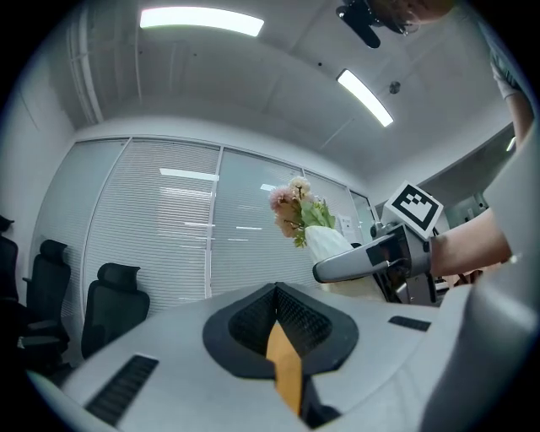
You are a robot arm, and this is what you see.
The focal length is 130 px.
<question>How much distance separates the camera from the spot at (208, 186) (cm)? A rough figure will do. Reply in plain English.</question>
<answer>The spot at (208, 186) lies at roughly 105 centimetres from the camera.</answer>
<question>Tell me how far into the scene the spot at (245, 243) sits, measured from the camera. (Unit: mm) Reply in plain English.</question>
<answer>The range from the camera to the spot at (245, 243) is 1007 millimetres.</answer>
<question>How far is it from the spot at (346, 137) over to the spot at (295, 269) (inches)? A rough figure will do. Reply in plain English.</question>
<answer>The straight-line distance between the spot at (346, 137) and the spot at (295, 269) is 116 inches.</answer>
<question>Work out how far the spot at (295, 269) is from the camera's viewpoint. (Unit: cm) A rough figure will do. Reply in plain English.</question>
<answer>The distance from the camera to the spot at (295, 269) is 111 centimetres.</answer>
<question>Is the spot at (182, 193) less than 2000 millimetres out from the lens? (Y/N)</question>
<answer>Y</answer>
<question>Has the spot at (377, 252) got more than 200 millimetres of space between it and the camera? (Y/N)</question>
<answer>N</answer>
